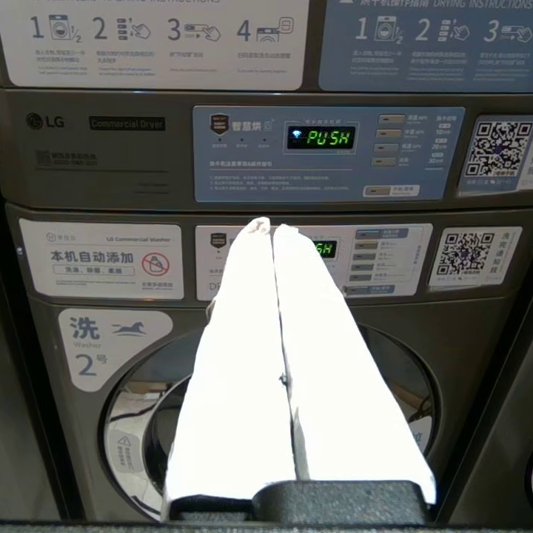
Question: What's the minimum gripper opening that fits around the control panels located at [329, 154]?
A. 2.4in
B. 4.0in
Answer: B.

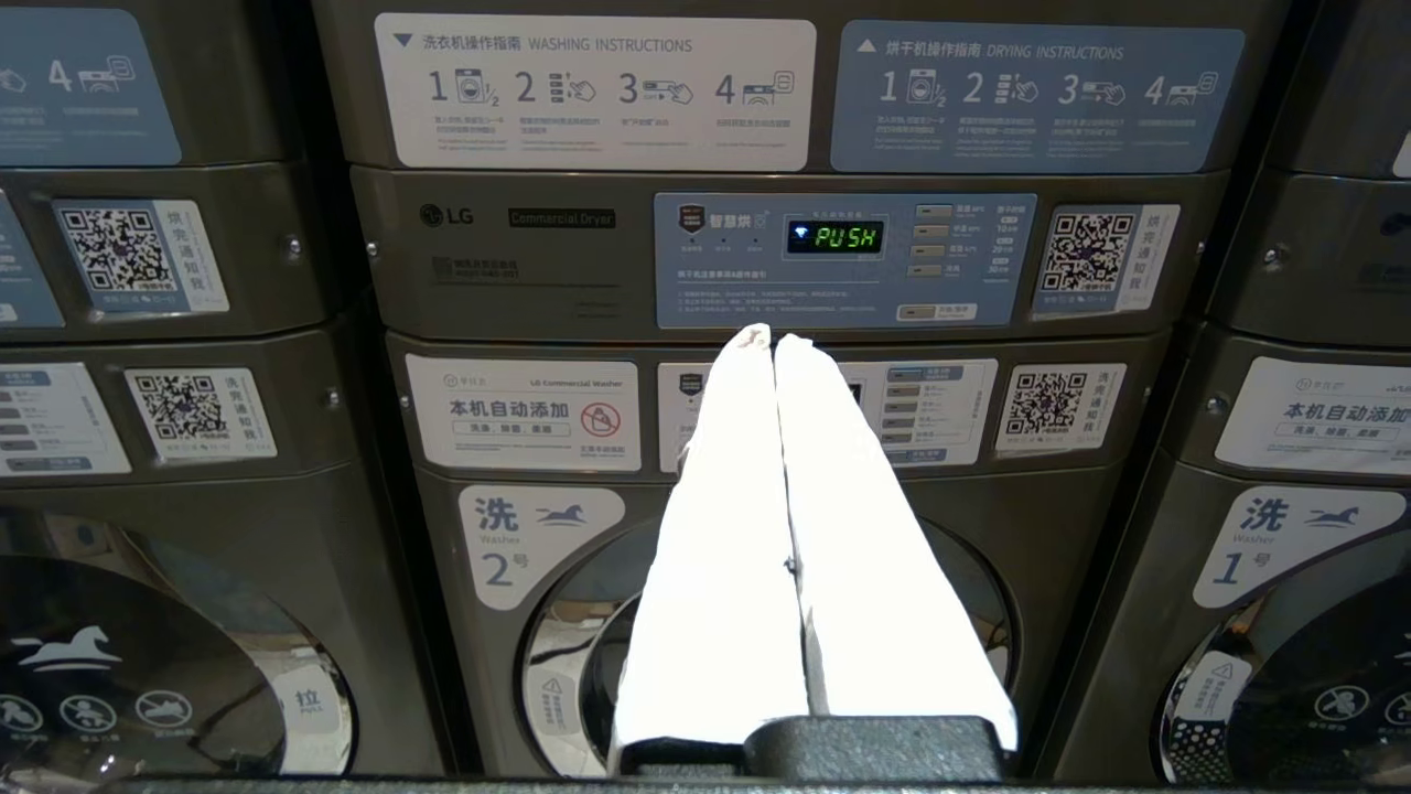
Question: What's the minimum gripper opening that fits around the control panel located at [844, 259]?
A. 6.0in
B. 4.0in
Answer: B.

